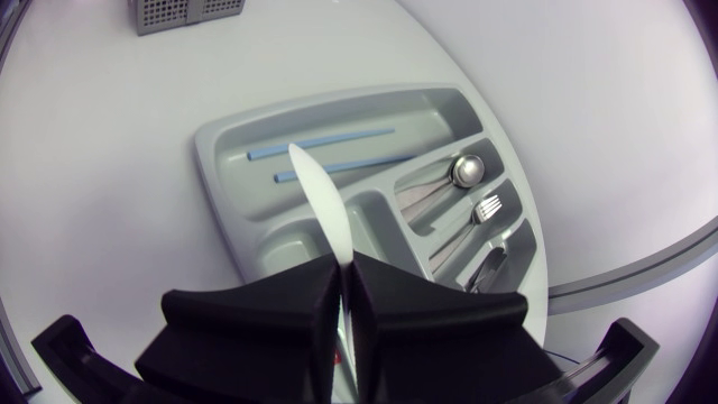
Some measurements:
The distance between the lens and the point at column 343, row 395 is 15.6 centimetres.
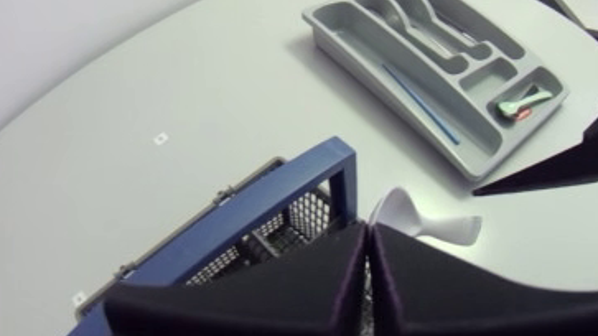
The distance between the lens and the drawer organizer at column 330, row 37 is 50.2 centimetres.
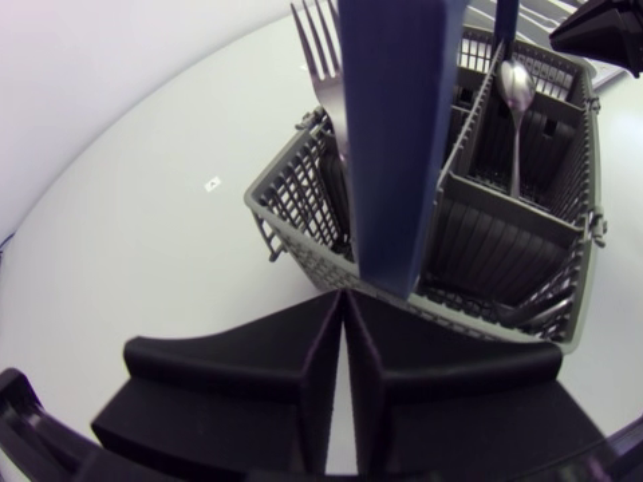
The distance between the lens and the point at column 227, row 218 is 28.6 centimetres.
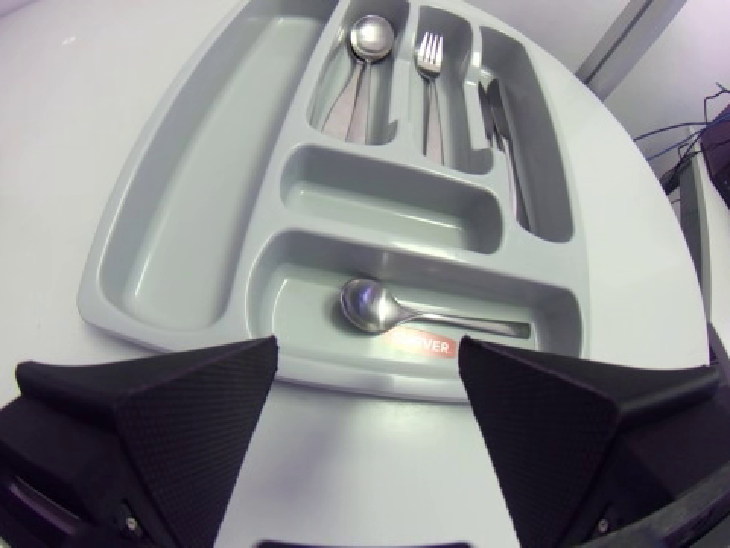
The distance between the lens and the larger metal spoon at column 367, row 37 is 27.3 centimetres.
